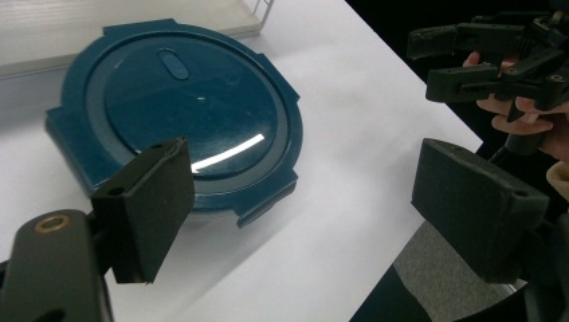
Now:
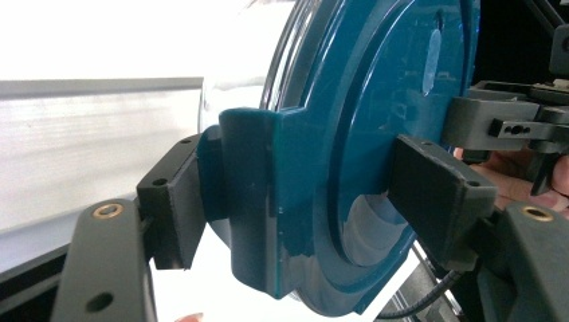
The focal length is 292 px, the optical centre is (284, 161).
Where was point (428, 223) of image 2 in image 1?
on the gripper
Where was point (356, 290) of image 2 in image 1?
moved
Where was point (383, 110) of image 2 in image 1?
moved
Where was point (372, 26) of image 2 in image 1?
moved
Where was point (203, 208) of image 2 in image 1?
on the gripper
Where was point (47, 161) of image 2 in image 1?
out of view
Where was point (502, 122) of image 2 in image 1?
moved
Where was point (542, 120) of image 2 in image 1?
moved
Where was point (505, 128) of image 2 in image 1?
moved
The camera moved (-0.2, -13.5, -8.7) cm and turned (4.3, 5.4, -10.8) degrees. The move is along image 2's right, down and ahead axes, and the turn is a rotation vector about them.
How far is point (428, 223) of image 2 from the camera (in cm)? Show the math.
Same point in image 1: it moves with the camera, so can't triangulate
Depth ≈ 8.8 cm
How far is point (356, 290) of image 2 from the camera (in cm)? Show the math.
Same point in image 1: it moved, so can't triangulate
Depth ≈ 11.9 cm
